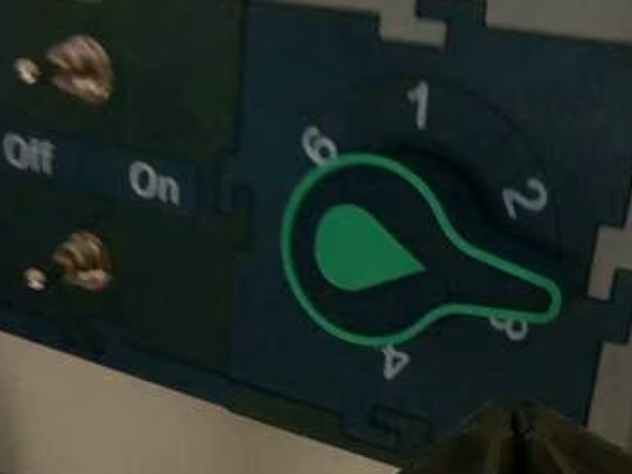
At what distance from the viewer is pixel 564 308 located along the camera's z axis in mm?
169

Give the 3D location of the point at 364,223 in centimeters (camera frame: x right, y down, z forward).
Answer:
(1.1, -0.3, 16.9)

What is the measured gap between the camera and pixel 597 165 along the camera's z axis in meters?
0.160

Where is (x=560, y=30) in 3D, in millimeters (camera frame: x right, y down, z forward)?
(51, -43, 160)

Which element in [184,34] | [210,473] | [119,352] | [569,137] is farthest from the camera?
[210,473]

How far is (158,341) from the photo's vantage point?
0.237 meters

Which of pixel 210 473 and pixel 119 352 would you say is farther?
pixel 210 473

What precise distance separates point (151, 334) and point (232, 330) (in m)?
0.030

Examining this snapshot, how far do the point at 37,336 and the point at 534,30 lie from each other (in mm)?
182

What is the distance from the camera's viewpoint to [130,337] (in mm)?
242

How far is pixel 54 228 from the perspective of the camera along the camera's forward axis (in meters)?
0.250

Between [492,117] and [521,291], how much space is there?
0.040m

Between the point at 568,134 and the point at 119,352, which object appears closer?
the point at 568,134

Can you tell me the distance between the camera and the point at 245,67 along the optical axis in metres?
0.204

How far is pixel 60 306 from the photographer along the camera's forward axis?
25.6 centimetres

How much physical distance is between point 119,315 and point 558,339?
13.2cm

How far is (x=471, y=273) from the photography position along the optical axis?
15.9 cm

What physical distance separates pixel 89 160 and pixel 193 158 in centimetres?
3.6

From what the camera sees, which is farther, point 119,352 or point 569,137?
point 119,352

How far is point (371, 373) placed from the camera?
199mm

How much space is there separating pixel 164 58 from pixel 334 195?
0.233 ft

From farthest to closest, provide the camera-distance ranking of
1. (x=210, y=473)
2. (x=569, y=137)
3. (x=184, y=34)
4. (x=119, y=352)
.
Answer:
(x=210, y=473) → (x=119, y=352) → (x=184, y=34) → (x=569, y=137)

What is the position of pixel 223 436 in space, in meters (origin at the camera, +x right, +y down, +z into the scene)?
(-0.039, 0.088, 0.355)
